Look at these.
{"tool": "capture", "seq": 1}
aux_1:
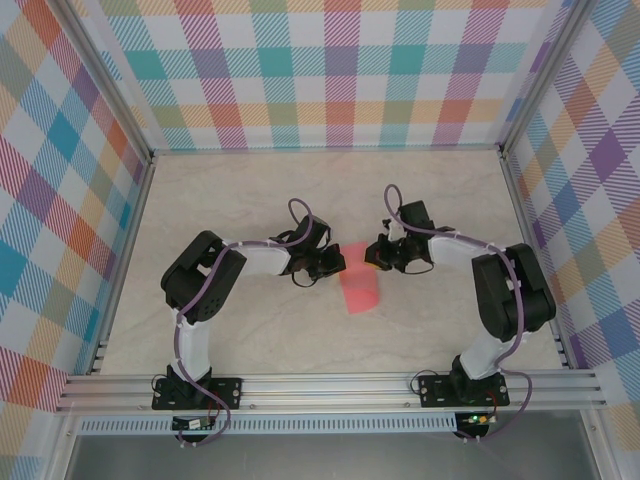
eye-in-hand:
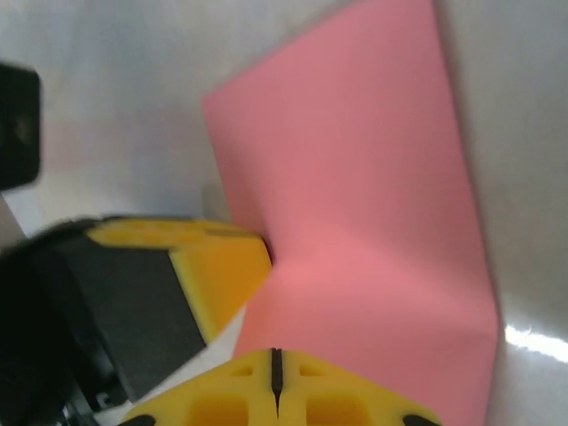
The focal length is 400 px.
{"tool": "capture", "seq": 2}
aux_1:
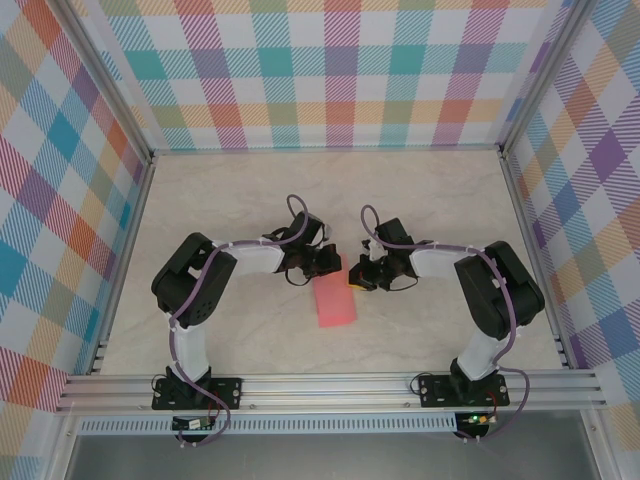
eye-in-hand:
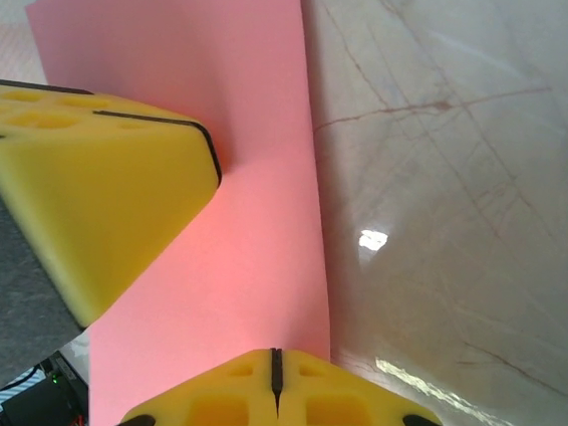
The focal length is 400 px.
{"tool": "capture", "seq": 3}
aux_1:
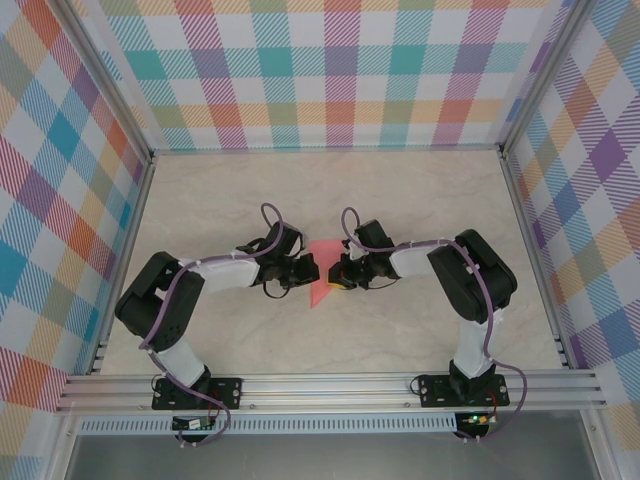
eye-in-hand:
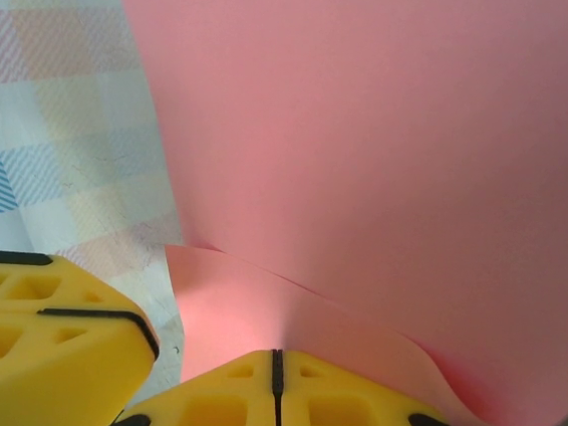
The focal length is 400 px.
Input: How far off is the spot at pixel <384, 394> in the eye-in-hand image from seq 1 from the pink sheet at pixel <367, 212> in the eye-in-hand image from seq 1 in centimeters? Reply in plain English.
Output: The straight-line distance between the pink sheet at pixel <367, 212> in the eye-in-hand image from seq 1 and the spot at pixel <384, 394> in the eye-in-hand image from seq 1 is 5.9 cm.
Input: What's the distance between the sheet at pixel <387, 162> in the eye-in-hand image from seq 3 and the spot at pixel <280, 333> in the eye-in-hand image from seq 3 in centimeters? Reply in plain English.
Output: As the crow flies, the sheet at pixel <387, 162> in the eye-in-hand image from seq 3 to the spot at pixel <280, 333> in the eye-in-hand image from seq 3 is 5.0 cm.
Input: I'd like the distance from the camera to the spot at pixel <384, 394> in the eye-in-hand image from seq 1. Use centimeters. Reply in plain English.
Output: The spot at pixel <384, 394> in the eye-in-hand image from seq 1 appears at a camera distance of 6.9 cm.
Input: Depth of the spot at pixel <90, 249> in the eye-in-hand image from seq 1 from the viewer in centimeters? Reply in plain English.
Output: The scene depth at the spot at pixel <90, 249> in the eye-in-hand image from seq 1 is 12.9 cm.
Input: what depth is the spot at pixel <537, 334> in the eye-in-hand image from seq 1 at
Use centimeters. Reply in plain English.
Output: Measured from the camera, the spot at pixel <537, 334> in the eye-in-hand image from seq 1 is 9.4 cm away.
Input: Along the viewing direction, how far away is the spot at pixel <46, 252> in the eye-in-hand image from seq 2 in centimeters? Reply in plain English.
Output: In camera coordinates, the spot at pixel <46, 252> in the eye-in-hand image from seq 2 has a depth of 6.1 cm.
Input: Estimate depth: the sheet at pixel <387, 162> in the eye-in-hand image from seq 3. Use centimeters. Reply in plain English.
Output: The depth of the sheet at pixel <387, 162> in the eye-in-hand image from seq 3 is 5.6 cm.
